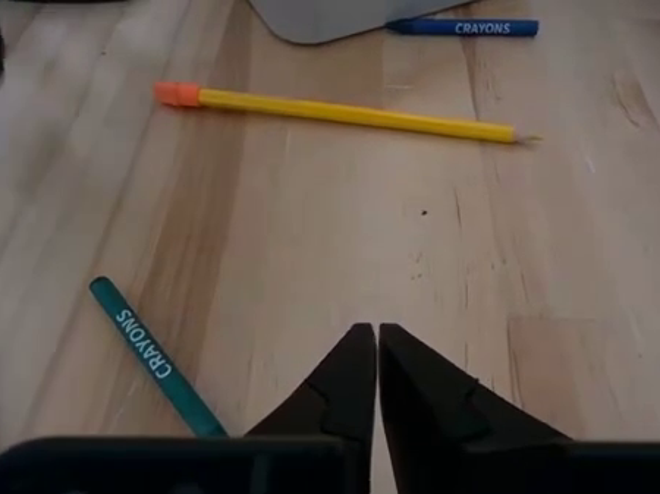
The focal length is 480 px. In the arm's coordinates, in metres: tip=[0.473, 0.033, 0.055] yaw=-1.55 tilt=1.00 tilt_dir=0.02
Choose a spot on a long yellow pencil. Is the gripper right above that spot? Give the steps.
Long yellow pencil: at (345, 113)
Where the gripper would land: (373, 432)
Error right in the picture ≈ -0.008 m
Error up in the picture ≈ 0.148 m
Picture right, in the arm's axes = (cos(yaw), sin(yaw)) = (cos(-1.55), sin(-1.55)) = (0.021, -1.000)
Picture up, in the arm's axes = (-sin(yaw), cos(yaw)) = (1.000, 0.021)
Move = error right × picture right + error up × picture up = -0.008 × (0.021, -1.000) + 0.148 × (1.000, 0.021) = (0.148, 0.011) m
New position = tip + move = (0.473, 0.033) + (0.148, 0.011) = (0.621, 0.044) m
Length of the move = √(0.148² + 0.011²) = 0.148 m
Lined up (within 0.02 m)? 0.148 ≥ 0.02, so no
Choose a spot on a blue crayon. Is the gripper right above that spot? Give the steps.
Blue crayon: at (464, 27)
Where the gripper would land: (373, 432)
Error right in the picture ≈ 0.062 m
Error up in the picture ≈ 0.225 m
Picture right, in the arm's axes = (cos(yaw), sin(yaw)) = (cos(-1.55), sin(-1.55)) = (0.021, -1.000)
Picture up, in the arm's axes = (-sin(yaw), cos(yaw)) = (1.000, 0.021)
Move = error right × picture right + error up × picture up = 0.062 × (0.021, -1.000) + 0.225 × (1.000, 0.021) = (0.226, -0.057) m
New position = tip + move = (0.473, 0.033) + (0.226, -0.057) = (0.699, -0.024) m
Length of the move = √(0.226² + (-0.057)²) = 0.233 m
Lined up (within 0.02 m)? 0.233 ≥ 0.02, so no
